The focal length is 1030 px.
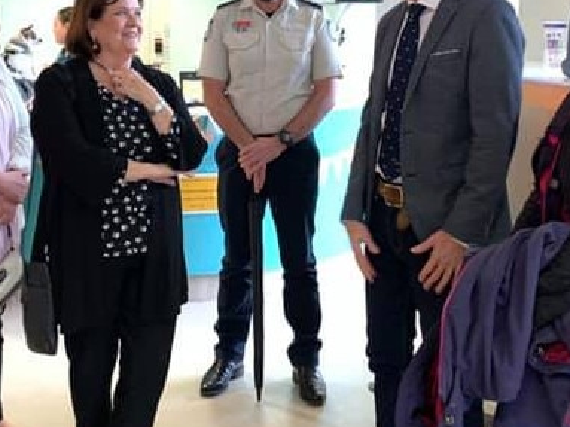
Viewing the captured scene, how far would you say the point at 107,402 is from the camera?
278 cm

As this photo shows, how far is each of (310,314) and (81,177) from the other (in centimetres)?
150

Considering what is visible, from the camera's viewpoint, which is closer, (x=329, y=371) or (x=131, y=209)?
(x=131, y=209)

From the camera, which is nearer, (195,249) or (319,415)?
(319,415)

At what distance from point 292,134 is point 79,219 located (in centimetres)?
119

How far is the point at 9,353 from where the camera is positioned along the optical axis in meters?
4.19

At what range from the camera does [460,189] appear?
2.34 m

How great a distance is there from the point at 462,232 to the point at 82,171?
90 centimetres

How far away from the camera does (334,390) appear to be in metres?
3.82

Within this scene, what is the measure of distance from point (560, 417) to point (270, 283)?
11.9 feet

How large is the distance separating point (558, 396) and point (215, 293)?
11.3 ft

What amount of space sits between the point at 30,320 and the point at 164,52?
29.8 feet

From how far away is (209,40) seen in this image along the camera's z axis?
371 centimetres

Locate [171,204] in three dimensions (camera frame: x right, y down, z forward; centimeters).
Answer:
(-29, -2, 264)

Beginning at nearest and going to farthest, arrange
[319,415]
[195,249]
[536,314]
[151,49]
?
[536,314]
[319,415]
[195,249]
[151,49]

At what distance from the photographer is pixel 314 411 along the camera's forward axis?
360cm

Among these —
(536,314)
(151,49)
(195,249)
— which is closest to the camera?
(536,314)

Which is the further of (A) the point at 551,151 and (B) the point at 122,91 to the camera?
(B) the point at 122,91

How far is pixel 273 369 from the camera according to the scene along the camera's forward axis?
404 cm

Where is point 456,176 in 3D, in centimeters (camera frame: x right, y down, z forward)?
(39, -9, 237)

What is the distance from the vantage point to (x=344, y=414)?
3571 mm

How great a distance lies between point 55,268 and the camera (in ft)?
8.53

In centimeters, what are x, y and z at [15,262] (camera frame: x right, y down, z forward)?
(-76, 14, 296)
